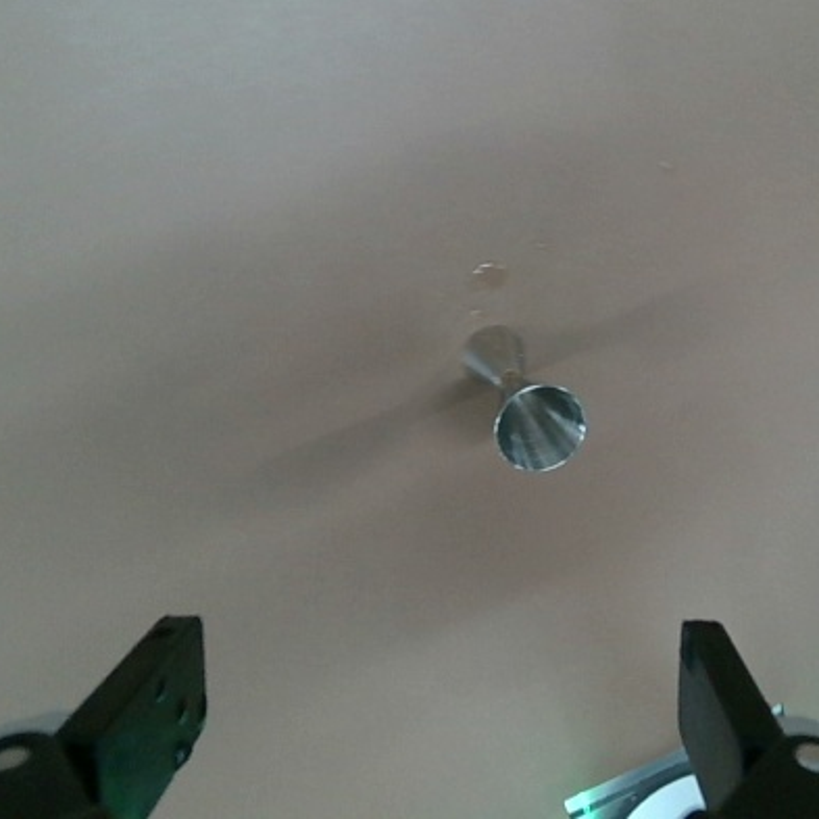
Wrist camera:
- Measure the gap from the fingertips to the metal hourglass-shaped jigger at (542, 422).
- About 254 millimetres
